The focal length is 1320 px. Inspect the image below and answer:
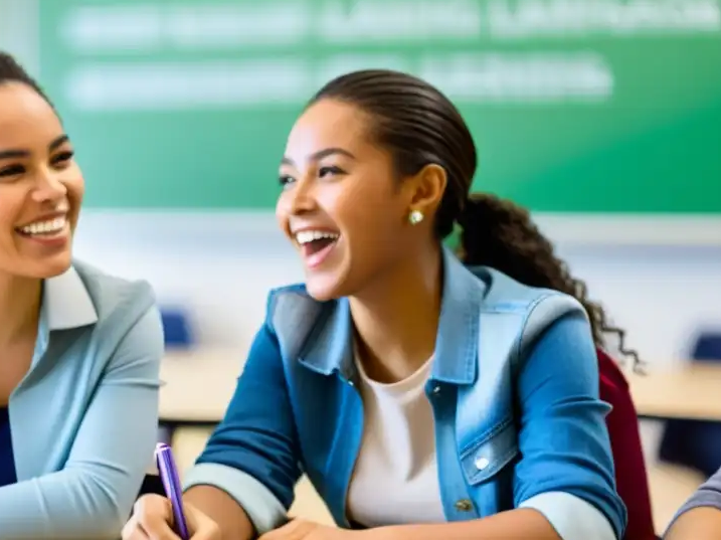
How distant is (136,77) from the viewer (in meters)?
5.57

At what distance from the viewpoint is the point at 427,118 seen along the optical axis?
2.06 meters

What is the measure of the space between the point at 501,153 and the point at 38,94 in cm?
314

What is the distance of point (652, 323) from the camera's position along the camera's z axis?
5.01 meters

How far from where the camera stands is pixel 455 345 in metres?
1.95

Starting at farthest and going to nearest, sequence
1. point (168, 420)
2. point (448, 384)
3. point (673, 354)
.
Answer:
1. point (673, 354)
2. point (168, 420)
3. point (448, 384)

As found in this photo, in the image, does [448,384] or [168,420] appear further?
[168,420]

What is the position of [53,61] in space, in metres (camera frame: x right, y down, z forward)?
(-1.32, -0.90, 5.66)

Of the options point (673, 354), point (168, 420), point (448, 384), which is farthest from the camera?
point (673, 354)

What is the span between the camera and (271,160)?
538 centimetres

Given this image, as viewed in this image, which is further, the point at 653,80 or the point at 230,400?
the point at 653,80

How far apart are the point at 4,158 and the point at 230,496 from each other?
2.23 ft

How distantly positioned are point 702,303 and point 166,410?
237 cm

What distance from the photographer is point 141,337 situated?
6.99ft

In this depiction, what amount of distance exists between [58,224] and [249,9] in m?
3.44

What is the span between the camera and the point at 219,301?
5434 mm

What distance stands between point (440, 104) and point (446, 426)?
1.68 feet

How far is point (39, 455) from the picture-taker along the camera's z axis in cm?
203

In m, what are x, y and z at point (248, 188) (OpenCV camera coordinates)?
(-0.46, -0.33, 5.39)

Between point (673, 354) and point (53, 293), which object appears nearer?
point (53, 293)

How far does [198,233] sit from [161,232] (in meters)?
0.17

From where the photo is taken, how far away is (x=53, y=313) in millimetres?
2107

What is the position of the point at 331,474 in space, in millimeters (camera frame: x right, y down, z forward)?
(-44, 310, 2006)
